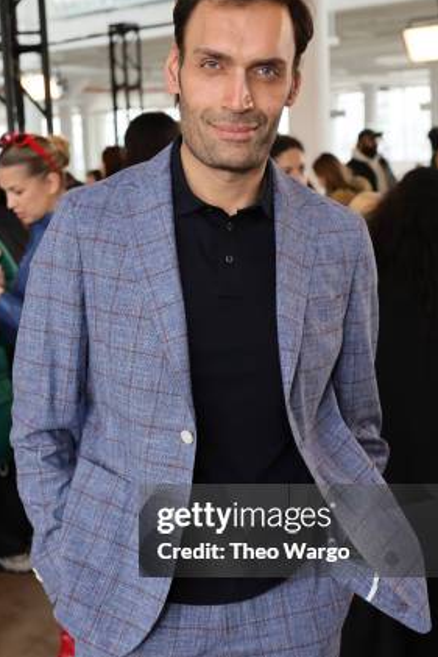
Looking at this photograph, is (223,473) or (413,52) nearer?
(223,473)

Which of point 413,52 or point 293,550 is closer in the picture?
point 293,550

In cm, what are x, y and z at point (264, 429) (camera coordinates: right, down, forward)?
(7, 15, 148)

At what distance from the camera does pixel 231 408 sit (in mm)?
1465

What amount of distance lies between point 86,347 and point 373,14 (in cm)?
1735

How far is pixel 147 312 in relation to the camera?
1419 mm

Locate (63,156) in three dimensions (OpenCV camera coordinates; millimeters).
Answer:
(-467, -513, 3045)

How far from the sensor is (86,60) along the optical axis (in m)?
23.9

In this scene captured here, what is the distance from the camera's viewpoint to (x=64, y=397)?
1473mm

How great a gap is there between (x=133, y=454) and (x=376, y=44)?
70.9 feet

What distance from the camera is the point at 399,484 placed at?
8.47ft

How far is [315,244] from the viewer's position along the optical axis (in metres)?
1.53

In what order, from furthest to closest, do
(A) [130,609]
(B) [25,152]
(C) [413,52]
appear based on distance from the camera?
1. (C) [413,52]
2. (B) [25,152]
3. (A) [130,609]

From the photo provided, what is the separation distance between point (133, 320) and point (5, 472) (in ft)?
6.57

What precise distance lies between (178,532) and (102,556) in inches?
4.9

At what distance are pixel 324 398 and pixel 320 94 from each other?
8.97 meters

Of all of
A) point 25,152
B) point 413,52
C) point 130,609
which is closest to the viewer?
point 130,609

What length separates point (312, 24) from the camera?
5.01 feet

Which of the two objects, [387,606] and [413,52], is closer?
[387,606]

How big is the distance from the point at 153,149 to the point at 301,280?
156 cm

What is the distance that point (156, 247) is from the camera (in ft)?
4.72

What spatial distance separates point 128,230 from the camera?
1450 millimetres

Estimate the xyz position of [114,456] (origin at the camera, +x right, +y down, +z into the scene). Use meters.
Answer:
(-0.15, 0.19, 1.47)
